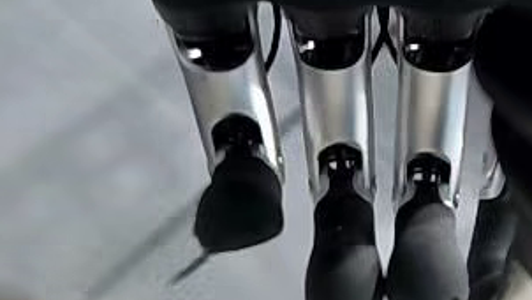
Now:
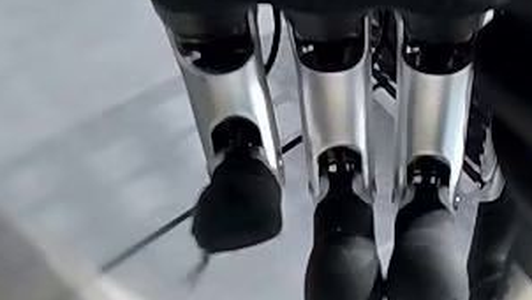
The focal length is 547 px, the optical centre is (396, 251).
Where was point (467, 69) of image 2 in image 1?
on the gripper
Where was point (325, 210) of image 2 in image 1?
on the gripper
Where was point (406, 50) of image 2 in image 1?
on the gripper
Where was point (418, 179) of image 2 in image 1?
on the gripper
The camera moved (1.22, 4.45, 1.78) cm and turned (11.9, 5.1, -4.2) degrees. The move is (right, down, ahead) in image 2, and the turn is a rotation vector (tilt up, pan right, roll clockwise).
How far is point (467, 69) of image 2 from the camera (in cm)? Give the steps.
Same point in image 1: it moves with the camera, so can't triangulate
Depth ≈ 11.5 cm
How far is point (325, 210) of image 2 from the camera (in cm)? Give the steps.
Same point in image 1: it moves with the camera, so can't triangulate
Depth ≈ 13.0 cm
